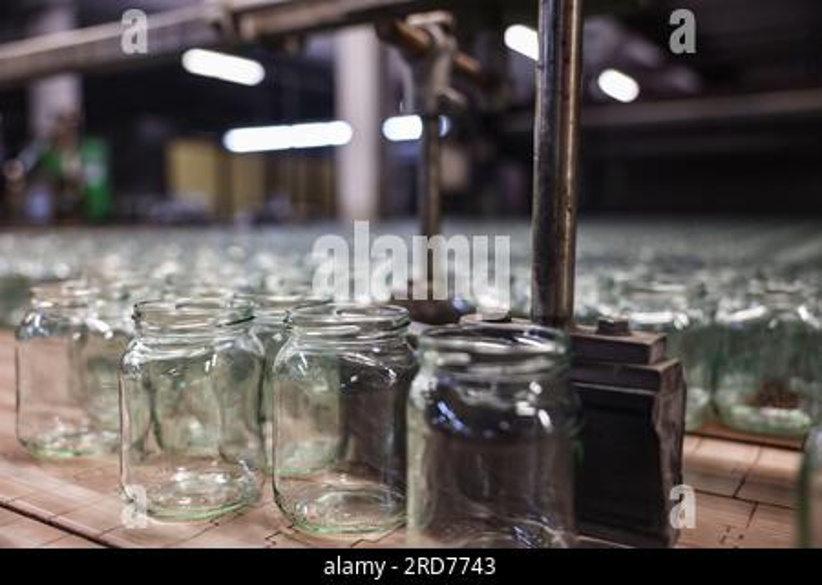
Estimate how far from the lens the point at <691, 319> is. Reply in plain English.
From where the picture was taken, the point at <691, 319> is about 89.5 cm away.
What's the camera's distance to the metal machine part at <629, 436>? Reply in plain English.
Along the camera's viewing axis, the metal machine part at <629, 436> is 58.9 cm out.
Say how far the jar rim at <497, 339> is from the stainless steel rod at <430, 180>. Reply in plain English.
Measured point to point, the jar rim at <497, 339> and the stainless steel rod at <430, 180> are 25.2 cm apart.
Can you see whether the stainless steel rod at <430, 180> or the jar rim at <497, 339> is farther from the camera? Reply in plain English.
Out of the stainless steel rod at <430, 180> and the jar rim at <497, 339>, the one further from the camera is the stainless steel rod.
